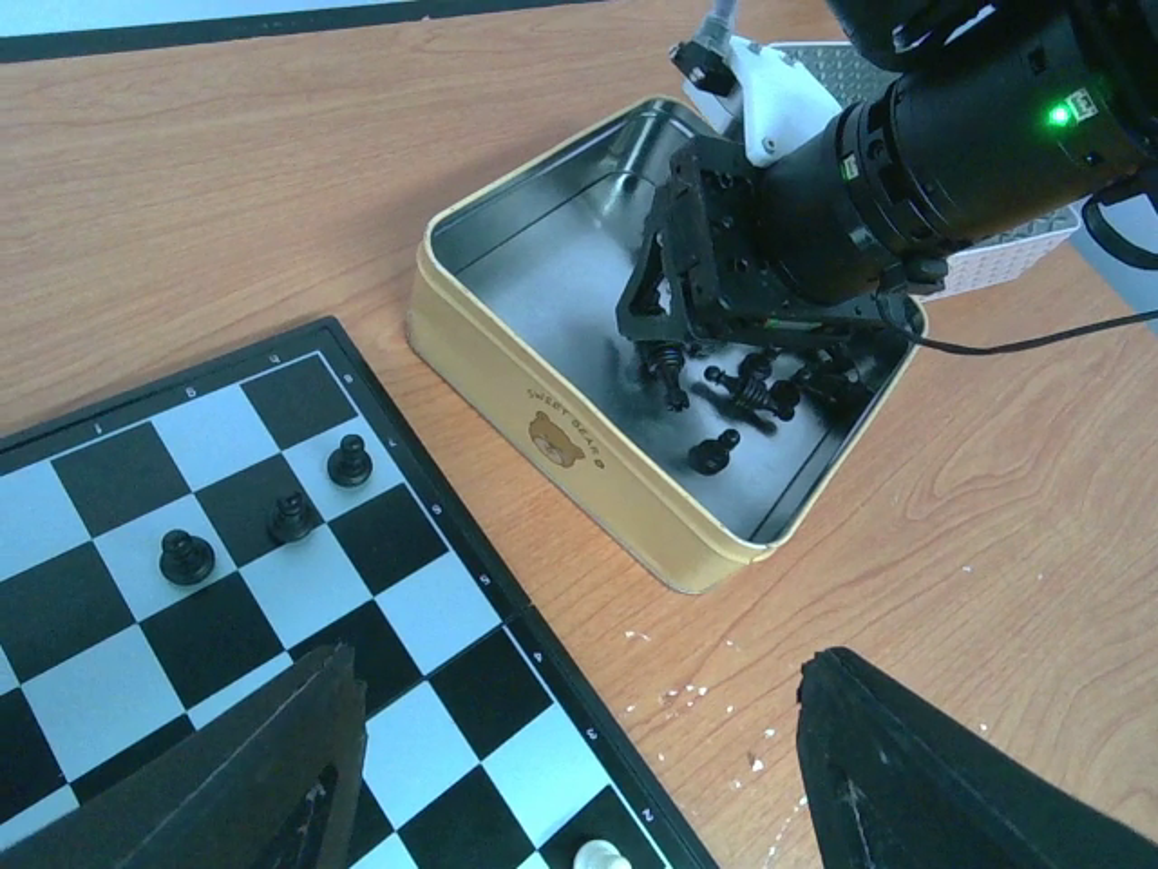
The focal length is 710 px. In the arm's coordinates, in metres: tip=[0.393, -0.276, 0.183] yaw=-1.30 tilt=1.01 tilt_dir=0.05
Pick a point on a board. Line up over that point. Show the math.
Board: at (500, 764)
Going straight down, the gripper lands at: (426, 785)
Offset right in the picture ≈ 0.023 m
Offset up in the picture ≈ 0.007 m
Picture right, in the arm's axes = (cos(yaw), sin(yaw)) = (cos(-1.30), sin(-1.30)) = (0.267, -0.964)
Picture up, in the arm's axes = (-sin(yaw), cos(yaw)) = (0.964, 0.267)
Move = offset right × picture right + offset up × picture up = 0.023 × (0.267, -0.964) + 0.007 × (0.964, 0.267) = (0.013, -0.020) m
Target = tip + move = (0.393, -0.276) + (0.013, -0.020) = (0.406, -0.296) m
Distance to move = √(0.013² + (-0.020)²) = 0.024 m
Already lined up (within 0.02 m)? 0.024 ≥ 0.02, so no
